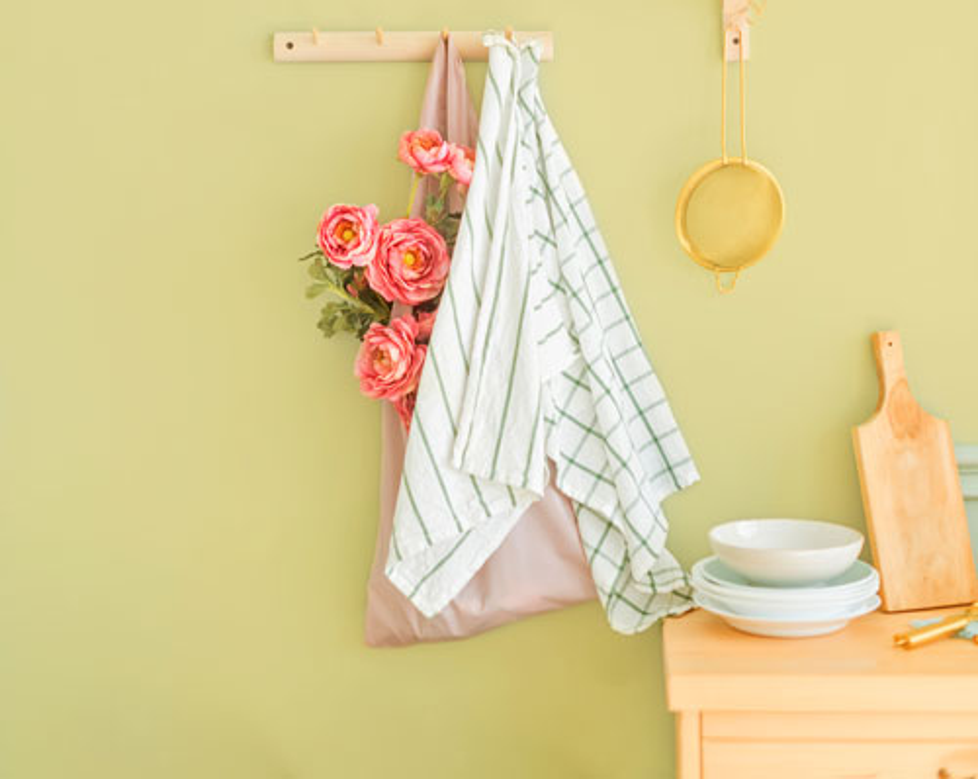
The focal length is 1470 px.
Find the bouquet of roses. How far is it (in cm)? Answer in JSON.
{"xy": [392, 271], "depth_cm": 176.9}
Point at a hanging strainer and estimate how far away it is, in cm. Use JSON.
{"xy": [730, 202], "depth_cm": 184.4}
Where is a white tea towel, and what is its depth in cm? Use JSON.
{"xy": [534, 380], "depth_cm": 173.2}
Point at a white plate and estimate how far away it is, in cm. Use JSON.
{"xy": [787, 623], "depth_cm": 168.0}
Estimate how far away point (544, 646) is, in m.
1.917
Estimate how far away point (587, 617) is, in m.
1.911
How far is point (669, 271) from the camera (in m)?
1.886
